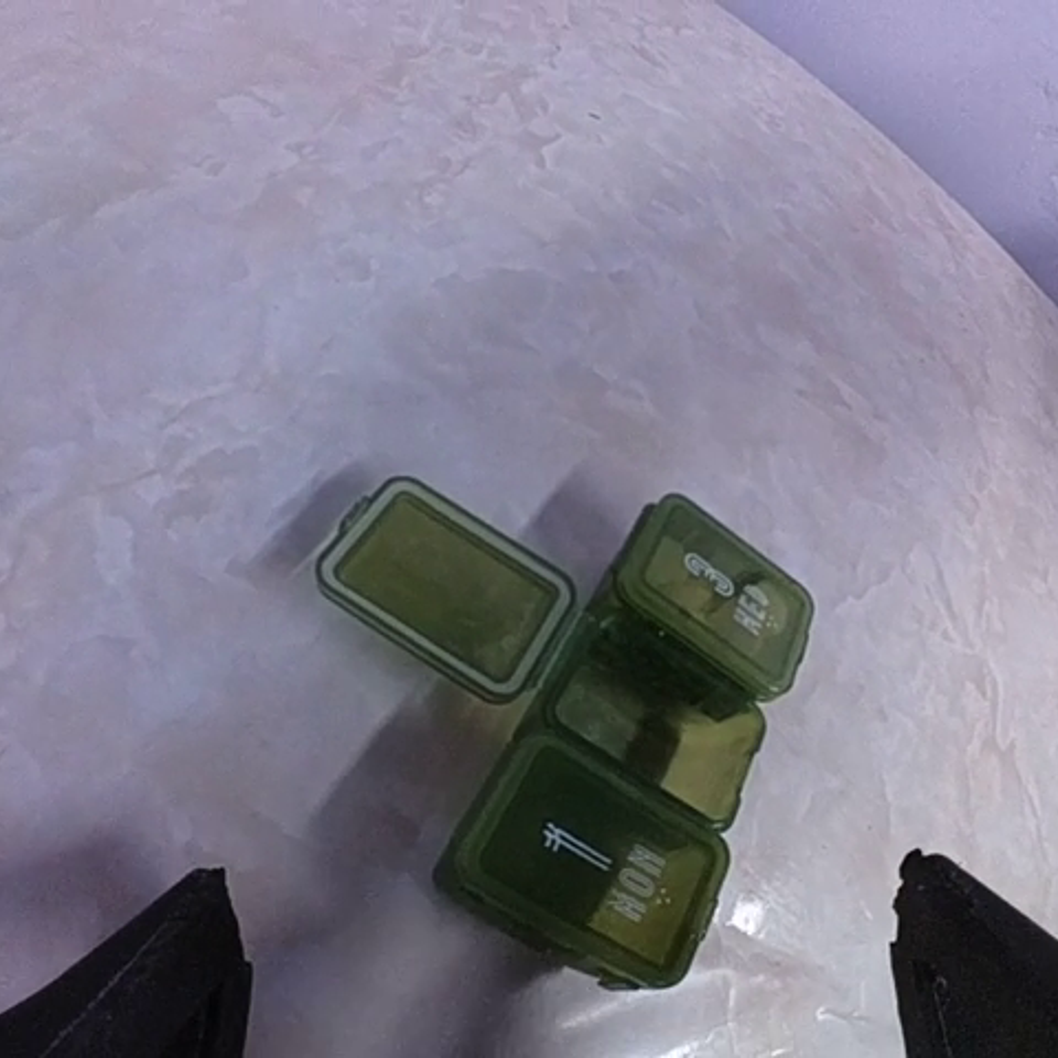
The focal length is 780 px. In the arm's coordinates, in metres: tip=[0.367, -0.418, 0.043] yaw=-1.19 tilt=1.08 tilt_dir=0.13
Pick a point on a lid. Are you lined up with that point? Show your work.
Lid: pixel (411, 563)
Spot straight below the gripper: (537, 920)
Error right in the picture ~ -0.019 m
Error up in the picture ~ 0.059 m
Picture right, in the arm's axes = (cos(yaw), sin(yaw)) = (cos(-1.19), sin(-1.19)) = (0.372, -0.928)
Picture up, in the arm's axes = (-sin(yaw), cos(yaw)) = (0.928, 0.372)
Move = error right * picture right + error up * picture up = -0.019 * (0.372, -0.928) + 0.059 * (0.928, 0.372) = (0.048, 0.040) m
New position = tip + move = (0.367, -0.418) + (0.048, 0.040) = (0.415, -0.378) m
Distance to move = sqrt(0.048**2 + 0.040**2) = 0.062 m
Lined up (within 0.02 m)? 0.062 >= 0.02, so no
